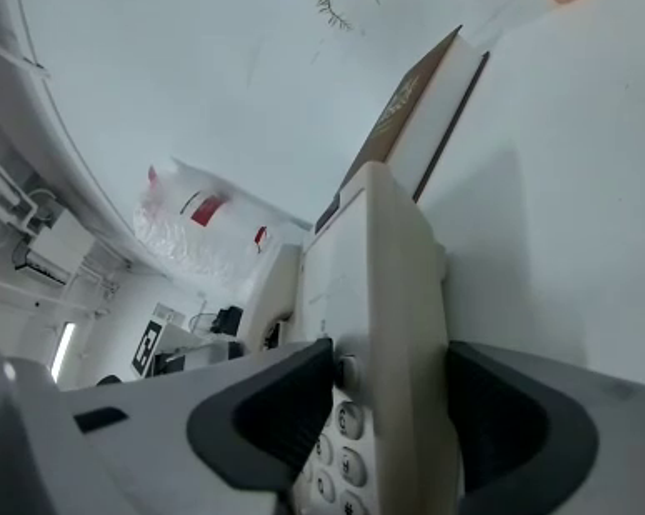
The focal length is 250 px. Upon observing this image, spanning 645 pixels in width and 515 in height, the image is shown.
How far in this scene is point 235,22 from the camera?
35.0 centimetres

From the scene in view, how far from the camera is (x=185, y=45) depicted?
1.396 ft

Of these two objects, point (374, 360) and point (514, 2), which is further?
point (514, 2)

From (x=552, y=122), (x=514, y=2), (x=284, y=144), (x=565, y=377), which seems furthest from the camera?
(x=284, y=144)

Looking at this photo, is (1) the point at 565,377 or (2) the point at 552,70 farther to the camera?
(2) the point at 552,70

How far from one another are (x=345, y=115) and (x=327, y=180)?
8.93 inches

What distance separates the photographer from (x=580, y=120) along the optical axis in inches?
2.86

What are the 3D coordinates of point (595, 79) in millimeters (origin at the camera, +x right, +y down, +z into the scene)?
(144, -96, 63)

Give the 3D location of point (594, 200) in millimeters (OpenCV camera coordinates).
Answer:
(110, -20, 63)

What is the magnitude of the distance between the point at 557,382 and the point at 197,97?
0.77m

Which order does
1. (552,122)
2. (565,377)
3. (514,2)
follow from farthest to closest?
(514,2)
(552,122)
(565,377)

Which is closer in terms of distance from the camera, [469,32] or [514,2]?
[514,2]

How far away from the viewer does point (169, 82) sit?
21.15 inches

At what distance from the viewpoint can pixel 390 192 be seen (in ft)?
0.36

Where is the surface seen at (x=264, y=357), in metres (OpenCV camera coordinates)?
(-0.024, 0.040, 0.101)

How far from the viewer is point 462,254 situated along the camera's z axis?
0.13 metres

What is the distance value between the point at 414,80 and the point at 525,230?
0.732 ft

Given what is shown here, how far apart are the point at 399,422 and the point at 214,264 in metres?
0.92

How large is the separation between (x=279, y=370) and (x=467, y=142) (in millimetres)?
201

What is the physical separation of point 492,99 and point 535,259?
0.15m

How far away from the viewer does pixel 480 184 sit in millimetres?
137

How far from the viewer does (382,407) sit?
0.290 ft

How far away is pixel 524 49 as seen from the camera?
12.5 cm
